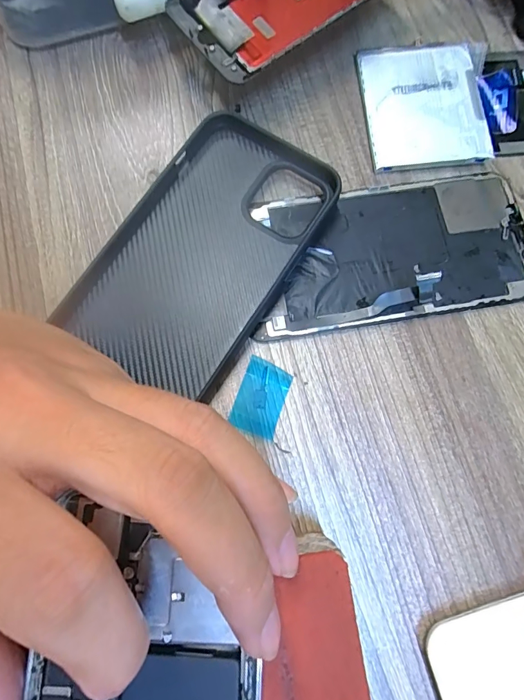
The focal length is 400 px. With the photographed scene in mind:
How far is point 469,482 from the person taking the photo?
18.4 cm

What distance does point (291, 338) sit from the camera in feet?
0.64

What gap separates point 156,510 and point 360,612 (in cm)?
12.7

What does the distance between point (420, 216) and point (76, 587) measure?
217 millimetres

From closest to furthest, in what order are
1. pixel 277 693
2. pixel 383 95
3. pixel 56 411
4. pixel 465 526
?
pixel 56 411
pixel 277 693
pixel 465 526
pixel 383 95

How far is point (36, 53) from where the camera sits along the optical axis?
0.751 feet

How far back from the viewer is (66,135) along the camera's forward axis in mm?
218

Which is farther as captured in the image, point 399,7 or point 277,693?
point 399,7

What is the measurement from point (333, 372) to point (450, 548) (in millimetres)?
94

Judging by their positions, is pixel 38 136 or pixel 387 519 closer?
pixel 387 519

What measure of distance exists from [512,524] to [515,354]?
0.263 feet

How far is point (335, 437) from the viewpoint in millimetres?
187

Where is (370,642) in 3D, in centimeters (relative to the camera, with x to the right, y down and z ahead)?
(4.6, 12.4, 16.8)

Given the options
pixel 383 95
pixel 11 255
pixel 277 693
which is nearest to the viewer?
pixel 277 693

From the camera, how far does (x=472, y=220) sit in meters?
0.21

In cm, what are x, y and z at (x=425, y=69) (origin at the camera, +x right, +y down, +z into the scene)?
(9.2, -15.8, 22.5)

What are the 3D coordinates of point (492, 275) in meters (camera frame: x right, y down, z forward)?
(0.120, -0.039, 0.206)

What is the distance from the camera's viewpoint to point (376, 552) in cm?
17.6

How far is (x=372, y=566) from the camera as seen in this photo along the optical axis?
0.17m

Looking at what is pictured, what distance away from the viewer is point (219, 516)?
0.10 m

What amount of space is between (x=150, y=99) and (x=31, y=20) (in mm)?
73

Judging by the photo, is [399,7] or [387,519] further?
[399,7]

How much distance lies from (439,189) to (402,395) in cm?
11.6
